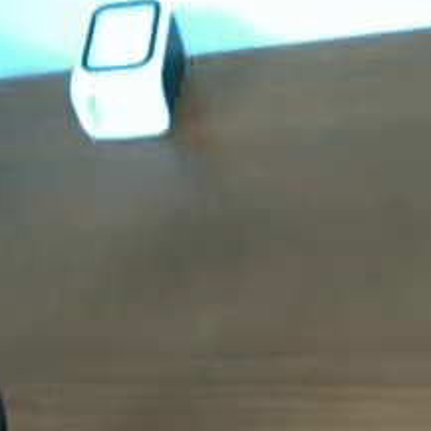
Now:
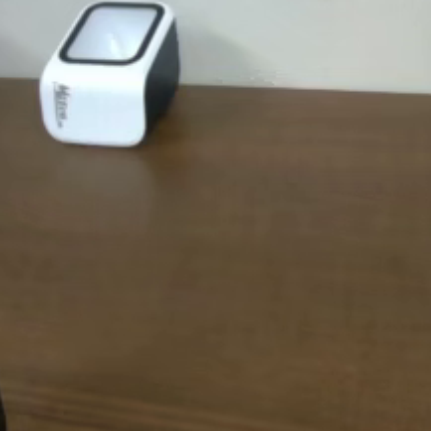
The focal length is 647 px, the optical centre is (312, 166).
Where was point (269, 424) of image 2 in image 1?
[318, 359]
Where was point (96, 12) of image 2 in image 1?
[102, 15]
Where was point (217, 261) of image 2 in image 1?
[255, 232]
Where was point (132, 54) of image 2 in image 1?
[143, 55]
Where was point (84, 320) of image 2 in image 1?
[166, 300]
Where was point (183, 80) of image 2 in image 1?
[190, 57]
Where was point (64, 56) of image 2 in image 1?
[85, 66]
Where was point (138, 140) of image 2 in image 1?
[164, 131]
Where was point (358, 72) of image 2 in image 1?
[343, 21]
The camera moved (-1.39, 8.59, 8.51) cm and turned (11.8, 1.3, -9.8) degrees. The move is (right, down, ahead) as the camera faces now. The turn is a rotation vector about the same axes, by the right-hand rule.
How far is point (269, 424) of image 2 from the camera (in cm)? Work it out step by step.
Match in image 1: (318, 359)
Lens distortion: small
With the camera's turn undone = (318, 359) rotated by (-11.8, -1.3, 9.8) degrees = (255, 512)
Parallax in y = 512 − 424 = 88 px
Pixels from centre = 512 − 166 = 346 px
Depth = (focal length × move down − pixels from centre × move ahead) / parallax = (647 × 8.59 − 346 × 8.51) / 88 = (5557.73 − 2944.46) / 88 = 2613.27 / 88 = 29.7 cm
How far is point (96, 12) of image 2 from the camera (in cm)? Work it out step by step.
Match in image 1: (102, 15)
Lens distortion: small
With the camera's turn undone = (102, 15) rotated by (-11.8, -1.3, 9.8) degrees = (110, 116)
Parallax in y = 116 − 12 = 104 px
Pixels from centre = 116 − 166 = -50 px
Depth = (focal length × move down − pixels from centre × move ahead) / parallax = (647 × 8.59 − (-50) × 8.51) / 104 = (5557.73 − (-425.5)) / 104 = 5983.23 / 104 = 57.5 cm
